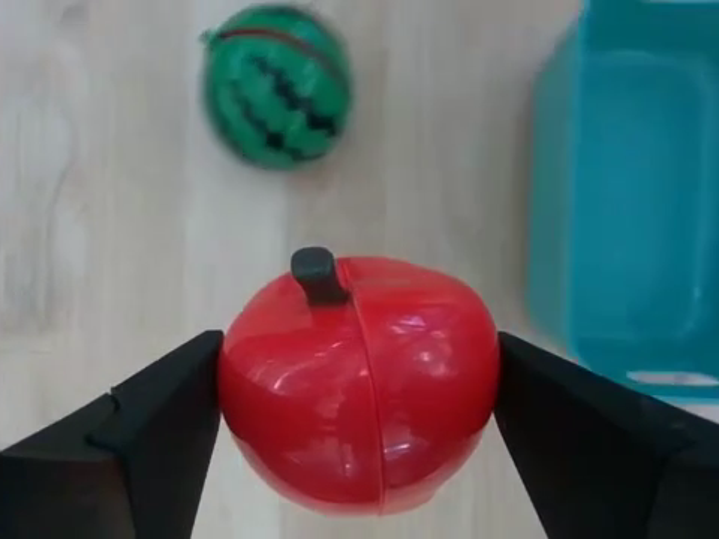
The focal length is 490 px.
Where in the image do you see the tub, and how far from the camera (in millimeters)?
[659,195], 231 millimeters

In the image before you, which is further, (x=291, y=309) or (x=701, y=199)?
(x=701, y=199)

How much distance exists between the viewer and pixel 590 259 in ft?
0.756

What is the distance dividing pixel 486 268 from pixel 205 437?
16.7 cm

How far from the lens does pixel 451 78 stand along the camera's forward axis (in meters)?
0.224

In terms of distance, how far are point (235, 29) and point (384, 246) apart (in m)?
0.108

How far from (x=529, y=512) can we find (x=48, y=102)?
293 millimetres

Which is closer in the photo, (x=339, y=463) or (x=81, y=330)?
(x=339, y=463)

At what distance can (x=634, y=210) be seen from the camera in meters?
0.230

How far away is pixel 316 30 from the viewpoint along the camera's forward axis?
0.560 ft

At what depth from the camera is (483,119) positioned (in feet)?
0.740

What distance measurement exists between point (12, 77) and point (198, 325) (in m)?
0.144

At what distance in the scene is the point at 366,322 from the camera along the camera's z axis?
3.11 inches

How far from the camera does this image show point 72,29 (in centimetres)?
21.2

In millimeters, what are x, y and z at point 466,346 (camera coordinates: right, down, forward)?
(17, 13, 82)

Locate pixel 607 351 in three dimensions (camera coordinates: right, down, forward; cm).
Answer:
(10.8, 3.6, 22.0)

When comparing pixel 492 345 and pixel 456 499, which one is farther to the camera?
pixel 456 499

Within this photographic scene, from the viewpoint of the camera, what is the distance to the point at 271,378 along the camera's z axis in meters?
0.076
